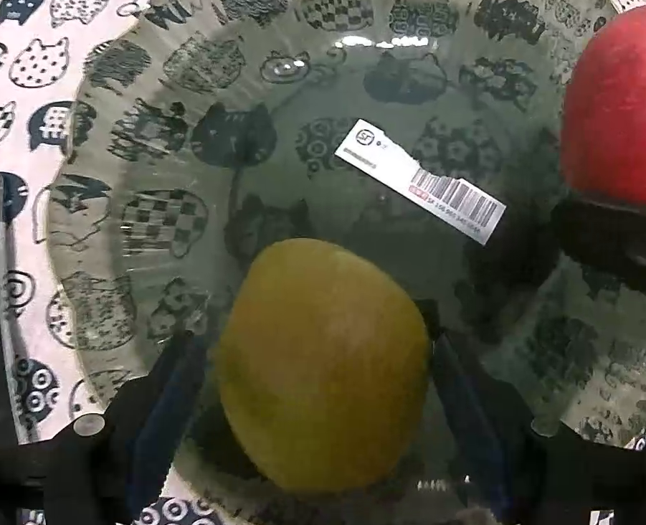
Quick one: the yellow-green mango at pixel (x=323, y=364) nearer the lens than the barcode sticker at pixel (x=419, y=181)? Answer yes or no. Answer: Yes.
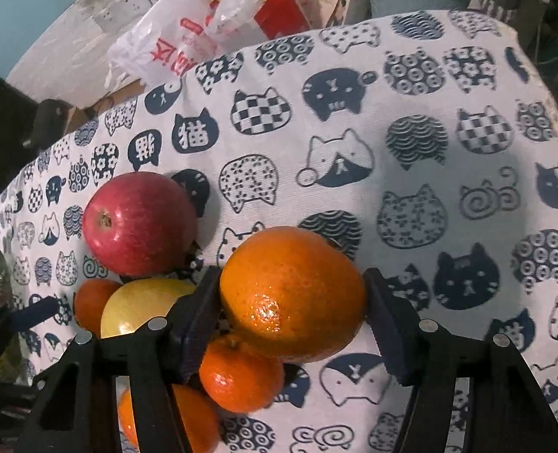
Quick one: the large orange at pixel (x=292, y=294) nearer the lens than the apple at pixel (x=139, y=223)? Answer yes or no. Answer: Yes.
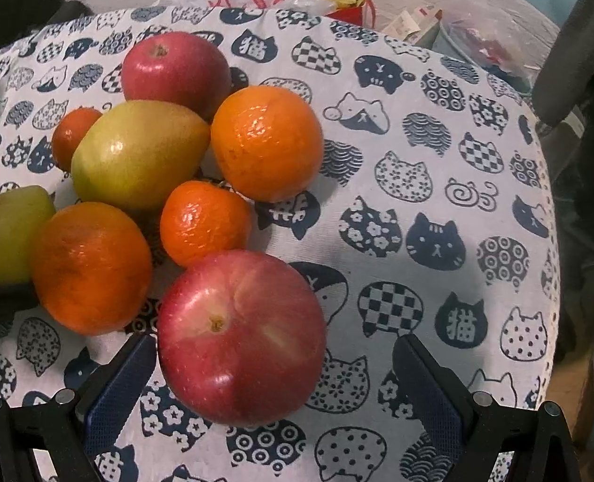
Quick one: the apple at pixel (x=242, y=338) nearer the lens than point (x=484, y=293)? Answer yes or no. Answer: Yes.
